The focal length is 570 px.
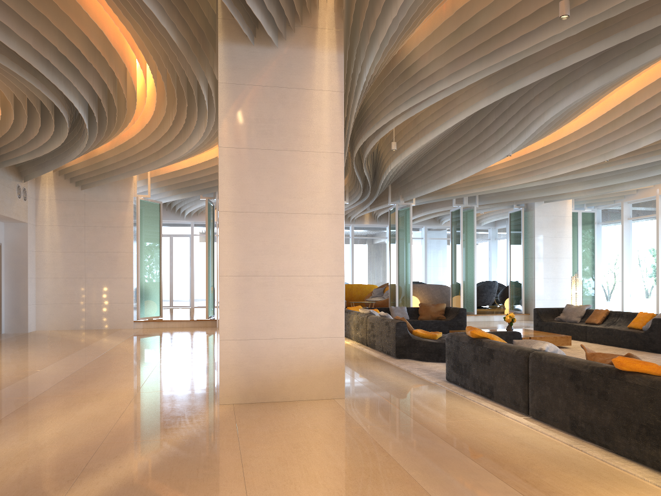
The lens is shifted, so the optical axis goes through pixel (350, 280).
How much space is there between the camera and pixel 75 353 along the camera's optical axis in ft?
31.4

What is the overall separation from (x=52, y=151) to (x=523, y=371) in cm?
1018

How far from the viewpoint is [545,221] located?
56.0ft

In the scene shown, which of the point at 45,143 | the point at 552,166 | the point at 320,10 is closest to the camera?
the point at 320,10

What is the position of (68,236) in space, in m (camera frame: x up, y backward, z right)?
(1.11, -14.34, -7.05)

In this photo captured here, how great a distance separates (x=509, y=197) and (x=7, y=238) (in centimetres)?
1303

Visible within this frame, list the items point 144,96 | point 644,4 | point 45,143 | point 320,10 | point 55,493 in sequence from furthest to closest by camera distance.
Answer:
point 45,143 > point 144,96 > point 320,10 > point 644,4 > point 55,493

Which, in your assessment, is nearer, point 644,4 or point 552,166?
point 644,4

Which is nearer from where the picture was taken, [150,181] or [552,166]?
[552,166]

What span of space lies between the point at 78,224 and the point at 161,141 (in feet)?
17.0

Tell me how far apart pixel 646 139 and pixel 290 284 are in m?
7.38

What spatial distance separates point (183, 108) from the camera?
356 inches

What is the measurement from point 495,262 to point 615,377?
849 inches

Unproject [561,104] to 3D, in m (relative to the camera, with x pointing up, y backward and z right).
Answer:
(2.38, -7.72, 2.85)

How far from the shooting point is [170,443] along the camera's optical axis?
13.9 ft

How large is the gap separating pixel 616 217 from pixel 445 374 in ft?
41.8

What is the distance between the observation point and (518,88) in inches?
271

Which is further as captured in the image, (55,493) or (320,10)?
(320,10)

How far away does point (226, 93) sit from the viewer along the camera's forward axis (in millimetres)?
5569

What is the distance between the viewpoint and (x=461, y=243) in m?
16.8

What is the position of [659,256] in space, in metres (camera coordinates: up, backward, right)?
(0.66, -15.48, 8.36)

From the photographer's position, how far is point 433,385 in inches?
259

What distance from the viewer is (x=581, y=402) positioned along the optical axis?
13.8ft
